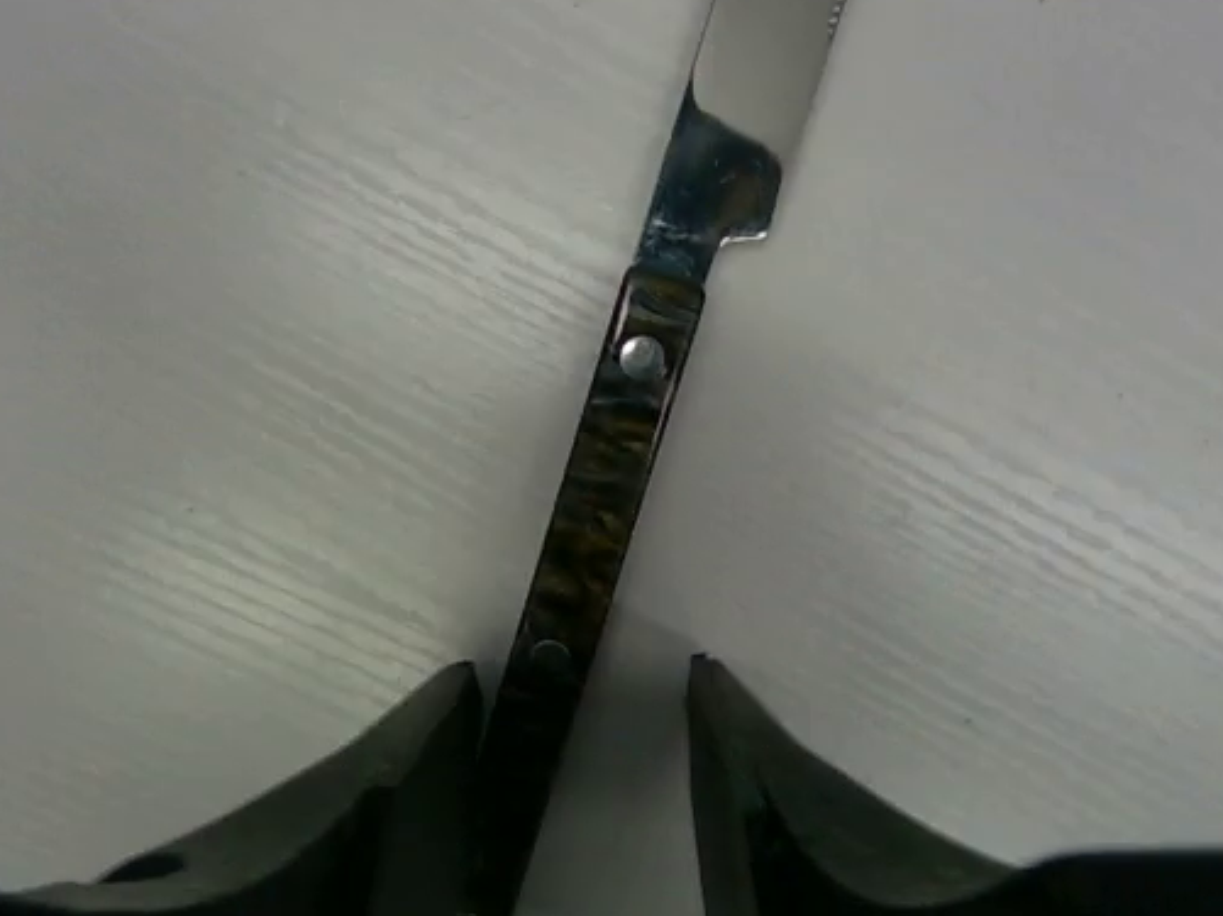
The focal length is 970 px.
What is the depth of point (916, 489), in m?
0.144
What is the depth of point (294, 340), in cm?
14.2
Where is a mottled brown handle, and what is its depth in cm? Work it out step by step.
Location: (621, 421)
Edge pixels: (520, 620), (597, 643)
Size in pixels = sqrt((597 - 520)^2 + (643 - 620)^2) = 80 px
True size: about 1.2 cm
Depth = focal length * true size / size in pixels = 970 * 1.2 / 80 = 14.6 cm
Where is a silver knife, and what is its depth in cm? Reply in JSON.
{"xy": [772, 23], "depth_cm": 13.2}
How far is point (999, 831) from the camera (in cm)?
15.4
